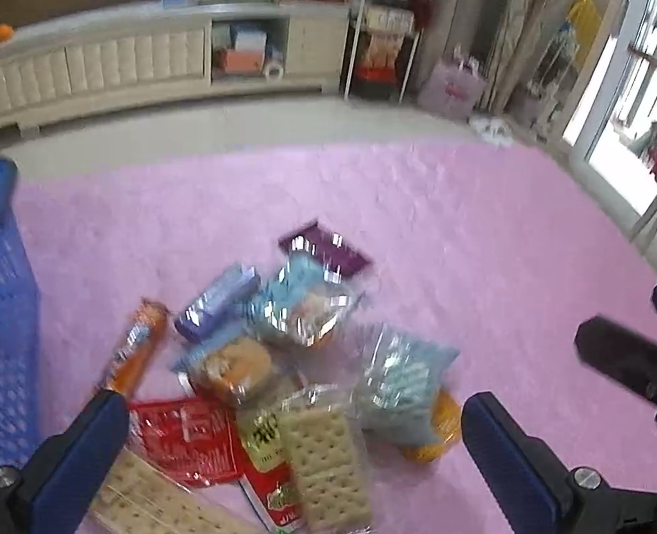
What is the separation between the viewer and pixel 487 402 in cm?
9.7

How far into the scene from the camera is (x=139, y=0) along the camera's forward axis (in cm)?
127.9

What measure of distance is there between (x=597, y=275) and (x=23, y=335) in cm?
62.3

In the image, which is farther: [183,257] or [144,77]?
[144,77]

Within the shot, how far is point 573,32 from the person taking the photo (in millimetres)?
1889

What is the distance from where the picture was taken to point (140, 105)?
53.95 inches

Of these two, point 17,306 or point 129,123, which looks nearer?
point 17,306

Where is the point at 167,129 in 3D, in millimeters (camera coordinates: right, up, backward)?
(-574, 505, -1288)

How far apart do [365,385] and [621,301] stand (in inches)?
15.76

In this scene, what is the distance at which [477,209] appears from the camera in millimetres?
477

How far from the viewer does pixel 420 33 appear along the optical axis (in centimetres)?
150.3

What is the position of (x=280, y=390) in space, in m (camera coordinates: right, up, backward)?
(-0.033, -0.086, -0.266)

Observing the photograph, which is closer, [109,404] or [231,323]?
[109,404]

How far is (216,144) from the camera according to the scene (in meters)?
1.258

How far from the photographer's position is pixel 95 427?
8.2cm

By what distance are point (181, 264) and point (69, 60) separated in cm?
131.6

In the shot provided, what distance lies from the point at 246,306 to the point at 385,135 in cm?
135.7

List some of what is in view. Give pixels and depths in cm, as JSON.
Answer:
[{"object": "pink tablecloth", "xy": [479, 244], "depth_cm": 43.0}, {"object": "orange bar", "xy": [133, 347], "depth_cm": 25.2}, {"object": "purple packet", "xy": [327, 249], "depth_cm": 37.0}, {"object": "red packet", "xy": [189, 440], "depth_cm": 22.6}]
